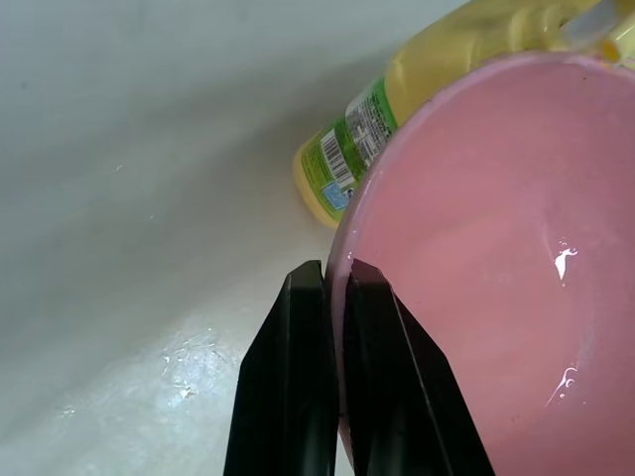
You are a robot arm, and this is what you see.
What's the distance to the surface at column 365, row 103 from the camera position (inches)? Answer in JSON. Answer: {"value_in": 7.1}
Say which is nearer to the lens: the surface at column 150, row 322 or the surface at column 366, row 325. Answer in JSON. Answer: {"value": "surface at column 366, row 325"}
Estimate how far from the lens the surface at column 373, row 140 is. Give it in inches. Answer in JSON. Answer: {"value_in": 7.0}
